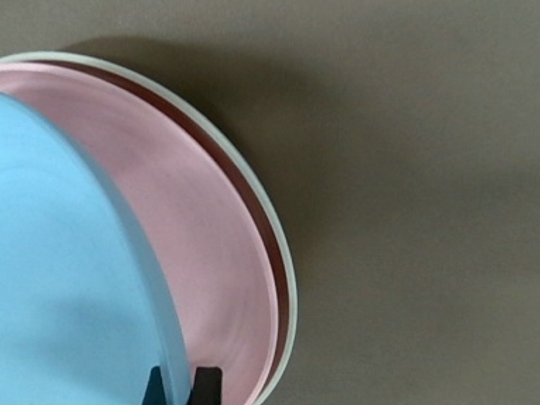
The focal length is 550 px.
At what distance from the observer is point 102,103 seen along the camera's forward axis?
205mm

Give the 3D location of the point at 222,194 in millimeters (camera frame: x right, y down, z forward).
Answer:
(-18, -3, 205)

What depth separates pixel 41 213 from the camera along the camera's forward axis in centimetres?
19.7

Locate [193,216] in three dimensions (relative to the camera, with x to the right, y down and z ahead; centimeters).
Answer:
(-3.0, 0.5, 21.2)

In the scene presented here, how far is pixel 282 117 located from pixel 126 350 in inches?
4.18

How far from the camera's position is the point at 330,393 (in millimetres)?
263

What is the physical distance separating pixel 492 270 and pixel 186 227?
122mm

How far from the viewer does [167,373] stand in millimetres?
137

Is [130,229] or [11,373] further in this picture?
[11,373]

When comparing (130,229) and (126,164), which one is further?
(126,164)

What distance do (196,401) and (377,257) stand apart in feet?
0.387

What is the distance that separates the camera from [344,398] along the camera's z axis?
26.2 centimetres

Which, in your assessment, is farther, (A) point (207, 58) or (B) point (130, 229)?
(A) point (207, 58)

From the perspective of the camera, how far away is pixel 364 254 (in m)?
0.233

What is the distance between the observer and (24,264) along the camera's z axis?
208 millimetres

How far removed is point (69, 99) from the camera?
0.679 feet

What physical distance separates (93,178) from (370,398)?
0.574 feet

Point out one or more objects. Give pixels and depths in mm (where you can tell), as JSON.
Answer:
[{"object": "beige plate", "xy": [286, 282], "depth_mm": 222}, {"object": "brown table", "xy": [471, 71]}]
